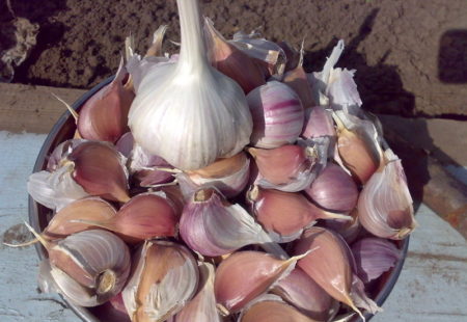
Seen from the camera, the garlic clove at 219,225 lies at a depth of 28.6 cm.
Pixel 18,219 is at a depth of 39.9 cm.
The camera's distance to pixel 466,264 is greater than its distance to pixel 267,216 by 10.2 cm.
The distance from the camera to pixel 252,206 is 30.1 cm.
